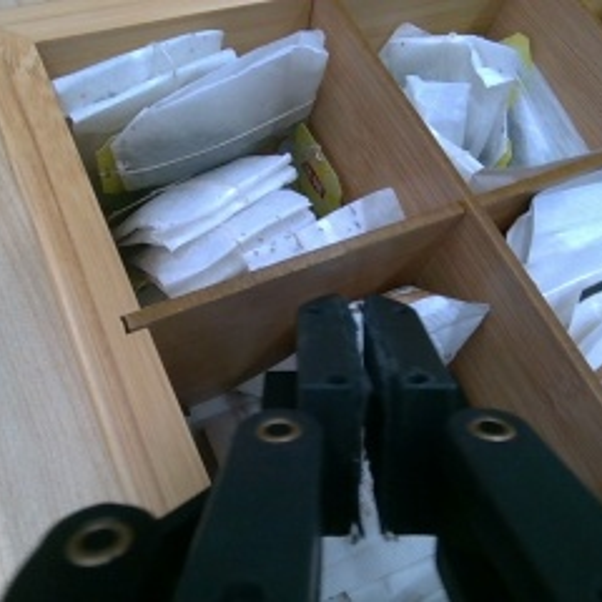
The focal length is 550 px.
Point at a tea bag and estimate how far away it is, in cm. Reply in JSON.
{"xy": [206, 124], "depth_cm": 12.9}
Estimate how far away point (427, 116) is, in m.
0.14
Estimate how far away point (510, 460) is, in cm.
6.2
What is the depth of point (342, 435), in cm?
7.5
